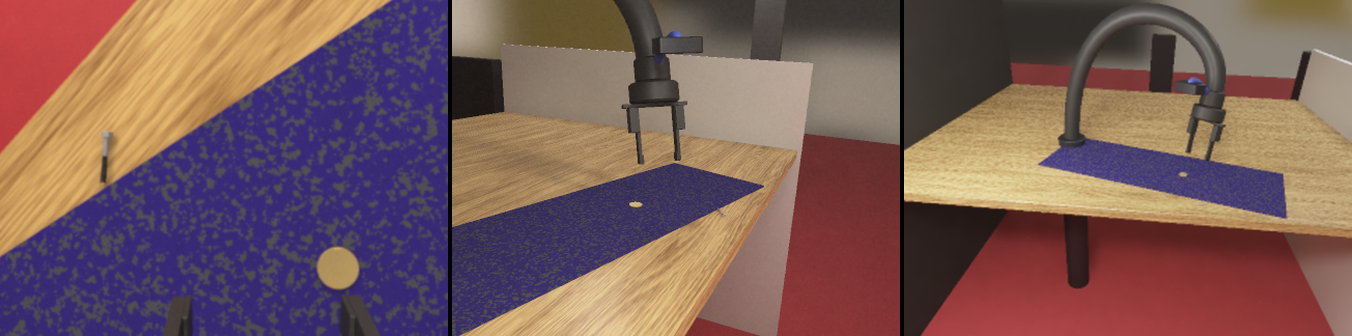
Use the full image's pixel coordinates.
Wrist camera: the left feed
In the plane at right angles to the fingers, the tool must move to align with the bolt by 88 millimetres left and 42 millimetres up.
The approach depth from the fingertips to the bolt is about 90 millimetres.
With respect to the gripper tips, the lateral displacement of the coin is 44 millimetres right.
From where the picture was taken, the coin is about 244 millimetres away.
